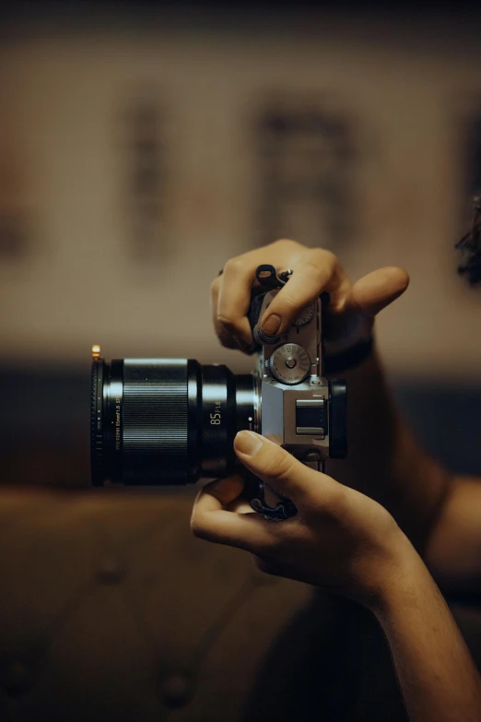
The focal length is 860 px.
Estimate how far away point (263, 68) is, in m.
0.764
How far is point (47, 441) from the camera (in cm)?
75.3
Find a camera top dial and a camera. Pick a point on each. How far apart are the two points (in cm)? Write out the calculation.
Camera top dial: pixel (289, 364), depth ≈ 52.4 cm
Camera: pixel (217, 404), depth ≈ 54.9 cm
Difference across the image ≈ 5.1 cm
Depth difference = 54.9 − 52.4 = 2.5 cm
Straight-line distance = √(difference across the image² + depth difference²) = √(5.1² + 2.5²) = 5.7 cm
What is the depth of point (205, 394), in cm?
55.3
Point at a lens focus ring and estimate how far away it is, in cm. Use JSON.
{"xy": [155, 420], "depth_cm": 54.2}
